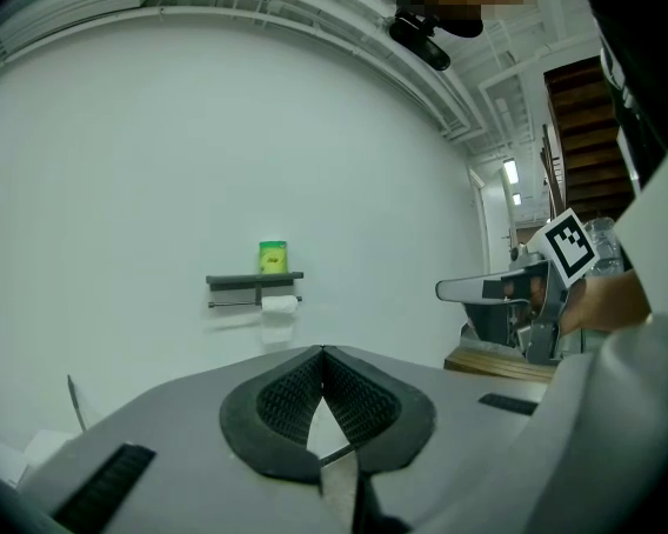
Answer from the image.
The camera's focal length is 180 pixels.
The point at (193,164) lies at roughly 44 cm from the camera.
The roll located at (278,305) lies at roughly 51 cm from the camera.
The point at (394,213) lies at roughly 97 cm from the camera.
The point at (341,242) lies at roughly 76 cm from the camera.
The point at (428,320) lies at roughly 118 cm from the camera.
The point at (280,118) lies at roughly 60 cm from the camera.
